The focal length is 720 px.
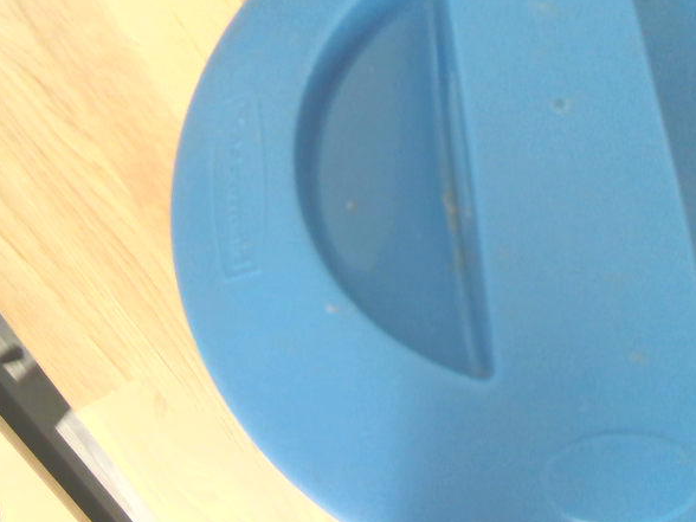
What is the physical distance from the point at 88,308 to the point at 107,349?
2.6 centimetres

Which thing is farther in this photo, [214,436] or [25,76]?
[214,436]

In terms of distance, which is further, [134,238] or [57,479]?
[57,479]

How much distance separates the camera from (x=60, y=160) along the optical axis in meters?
0.38

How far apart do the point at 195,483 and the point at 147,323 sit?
0.10m

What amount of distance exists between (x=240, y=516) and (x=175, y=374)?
99mm

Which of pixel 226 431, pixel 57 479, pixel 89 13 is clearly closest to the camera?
pixel 89 13

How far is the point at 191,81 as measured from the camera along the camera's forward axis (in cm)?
36.8

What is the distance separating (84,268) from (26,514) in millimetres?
292

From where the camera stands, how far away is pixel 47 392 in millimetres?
583

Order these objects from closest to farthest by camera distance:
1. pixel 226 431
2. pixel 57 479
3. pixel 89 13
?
pixel 89 13 → pixel 226 431 → pixel 57 479

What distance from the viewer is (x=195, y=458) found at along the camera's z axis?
0.43 metres

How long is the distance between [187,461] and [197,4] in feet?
0.84

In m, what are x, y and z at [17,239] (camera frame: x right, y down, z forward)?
(-0.180, -0.012, 0.392)

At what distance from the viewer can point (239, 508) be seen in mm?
437

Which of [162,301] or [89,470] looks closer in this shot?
[162,301]

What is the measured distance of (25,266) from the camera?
0.40 metres

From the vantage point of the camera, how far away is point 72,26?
1.179ft

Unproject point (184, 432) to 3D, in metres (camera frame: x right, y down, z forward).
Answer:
(-0.096, 0.100, 0.423)

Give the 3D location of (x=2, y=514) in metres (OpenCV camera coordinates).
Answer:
(-0.275, 0.202, 0.578)

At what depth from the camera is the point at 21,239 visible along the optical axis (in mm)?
392

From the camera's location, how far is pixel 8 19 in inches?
14.11

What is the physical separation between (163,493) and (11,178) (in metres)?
0.20
